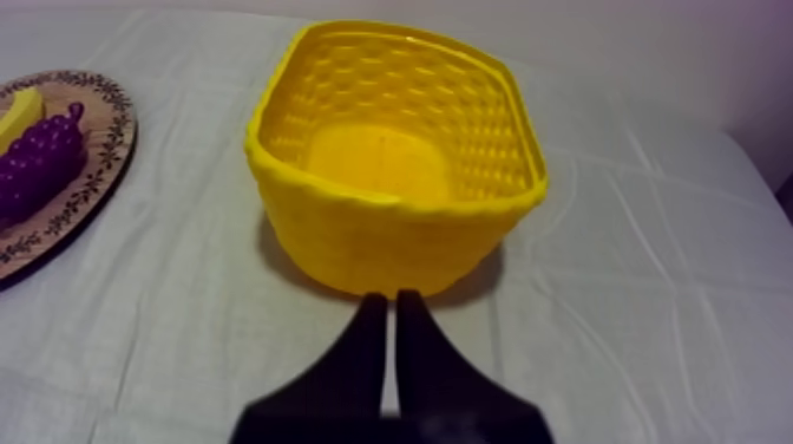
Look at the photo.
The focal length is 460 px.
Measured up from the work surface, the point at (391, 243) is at 7 centimetres.
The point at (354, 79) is 5 centimetres above the work surface.
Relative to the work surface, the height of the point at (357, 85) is 5 centimetres.
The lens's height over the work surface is 26 centimetres.
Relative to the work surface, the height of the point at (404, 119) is 2 centimetres.
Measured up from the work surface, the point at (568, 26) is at 7 centimetres.
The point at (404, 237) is 8 centimetres above the work surface.
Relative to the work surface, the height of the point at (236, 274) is 0 centimetres.
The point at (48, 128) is 5 centimetres above the work surface.
